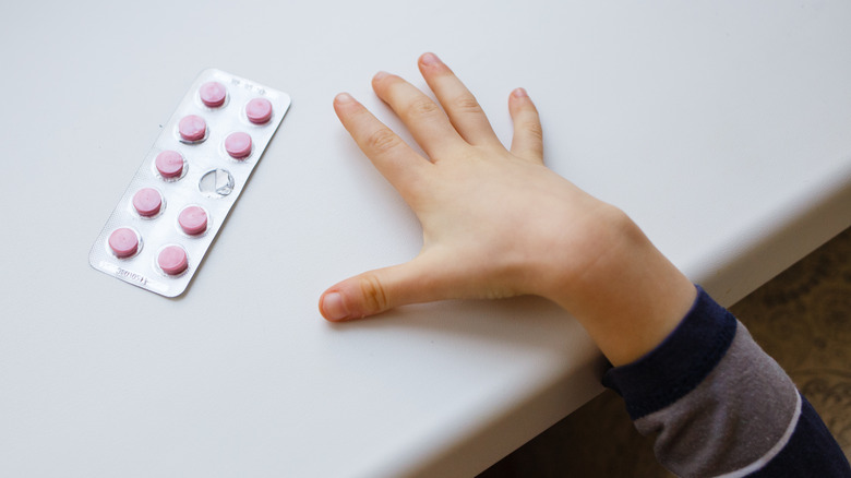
The physical length of the blister pack at [189, 182] comes to roughly 9 centimetres.
The width across the blister pack at [189, 182] works out to 4 centimetres.
The camera sees the blister pack at [189, 182] at a depth of 35 centimetres.
